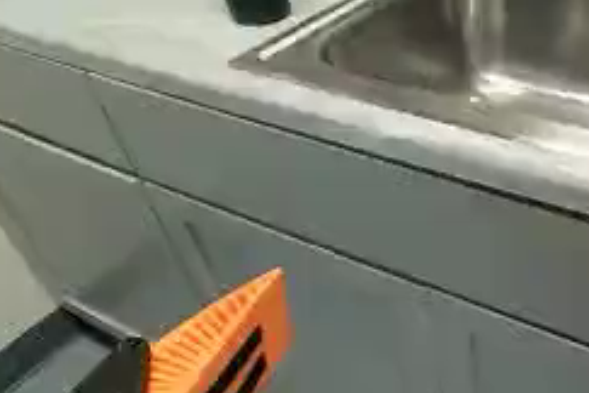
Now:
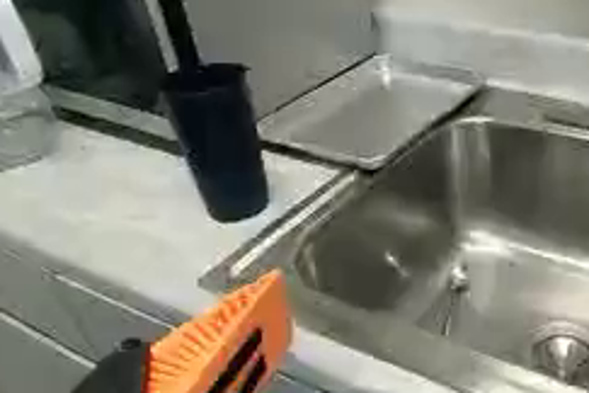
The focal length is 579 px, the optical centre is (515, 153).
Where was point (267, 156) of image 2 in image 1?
out of view
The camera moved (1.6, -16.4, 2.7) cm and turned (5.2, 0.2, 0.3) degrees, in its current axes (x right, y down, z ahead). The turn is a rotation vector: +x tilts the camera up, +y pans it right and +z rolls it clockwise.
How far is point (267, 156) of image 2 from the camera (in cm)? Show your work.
Match in image 1: out of view, so can't triangulate
Depth by eye ~ 77.1 cm
